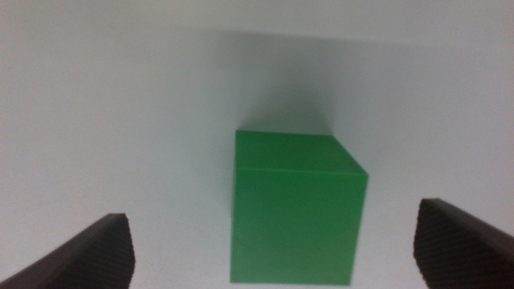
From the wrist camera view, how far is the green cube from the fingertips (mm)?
23 mm
